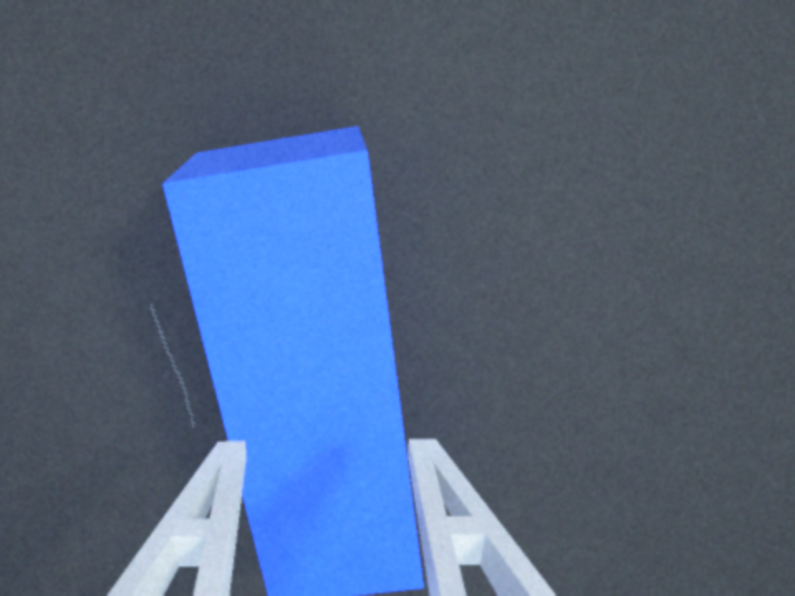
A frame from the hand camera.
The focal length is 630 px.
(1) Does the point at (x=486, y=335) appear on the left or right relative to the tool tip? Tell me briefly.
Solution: That's right.
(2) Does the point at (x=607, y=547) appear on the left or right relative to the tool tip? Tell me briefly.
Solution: That's right.
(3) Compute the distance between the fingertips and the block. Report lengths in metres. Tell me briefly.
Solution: It's 0.023 m.
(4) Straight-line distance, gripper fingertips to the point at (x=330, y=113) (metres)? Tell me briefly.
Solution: About 0.079 m from the point at (x=330, y=113).
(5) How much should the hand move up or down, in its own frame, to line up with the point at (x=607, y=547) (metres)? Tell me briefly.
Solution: 0.083 m down relative to the gripper axis.
